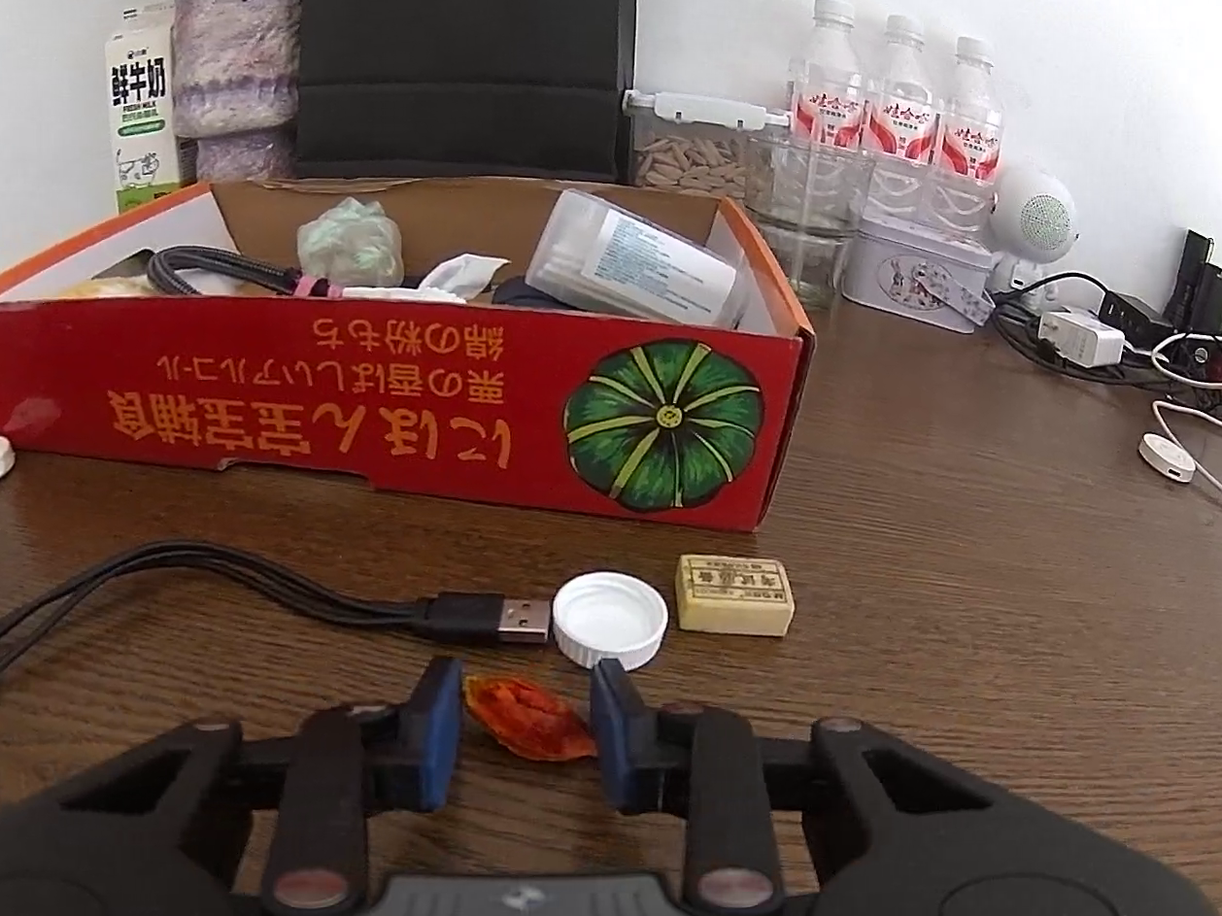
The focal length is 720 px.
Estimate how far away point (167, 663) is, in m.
0.177
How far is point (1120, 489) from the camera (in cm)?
27.8
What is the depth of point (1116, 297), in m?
0.474
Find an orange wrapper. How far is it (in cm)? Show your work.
Location: (530, 718)
Edge pixels: (512, 755), (544, 687)
Size in pixels = √((544 − 512)² + (755 − 687)²) = 75 px
Real size ≈ 1.7 cm
Distance = focal length × real size / size in pixels = 720 × 1.7 / 75 = 16.3 cm
